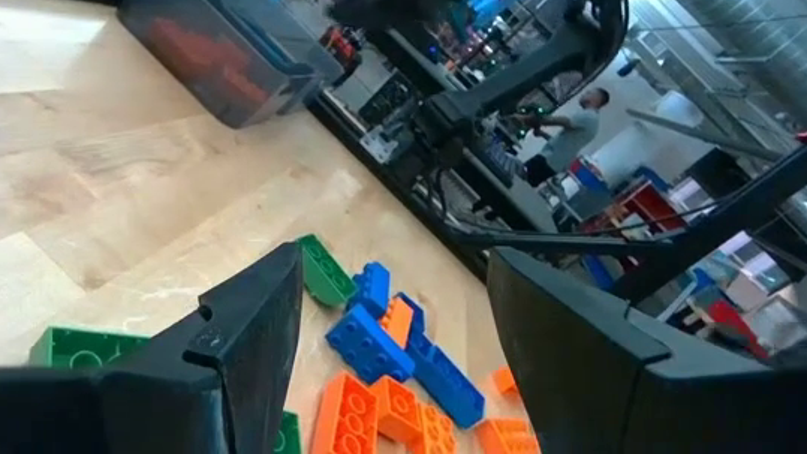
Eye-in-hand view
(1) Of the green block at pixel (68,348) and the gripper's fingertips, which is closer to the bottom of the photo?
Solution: The green block at pixel (68,348).
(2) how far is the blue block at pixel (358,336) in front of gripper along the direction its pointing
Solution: 20.8 cm.
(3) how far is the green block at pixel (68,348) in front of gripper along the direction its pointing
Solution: 7.2 cm.
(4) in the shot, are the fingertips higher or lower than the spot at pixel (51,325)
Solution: Higher.
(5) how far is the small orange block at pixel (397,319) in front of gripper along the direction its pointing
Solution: 25.0 cm.
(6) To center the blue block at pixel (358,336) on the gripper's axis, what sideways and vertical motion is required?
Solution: Left: 0.2 cm, then down: 17.2 cm.
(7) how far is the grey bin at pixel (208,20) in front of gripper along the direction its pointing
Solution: 41.1 cm.
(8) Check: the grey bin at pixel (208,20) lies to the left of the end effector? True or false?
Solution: True.
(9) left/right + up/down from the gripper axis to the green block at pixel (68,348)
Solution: Left: 12.8 cm, then down: 7.7 cm.
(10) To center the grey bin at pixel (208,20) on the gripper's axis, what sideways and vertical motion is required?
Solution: Left: 14.8 cm, then up: 5.0 cm.
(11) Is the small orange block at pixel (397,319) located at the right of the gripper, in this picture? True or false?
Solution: True.
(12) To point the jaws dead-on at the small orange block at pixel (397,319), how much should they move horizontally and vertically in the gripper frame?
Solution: Right: 3.2 cm, then down: 18.6 cm.
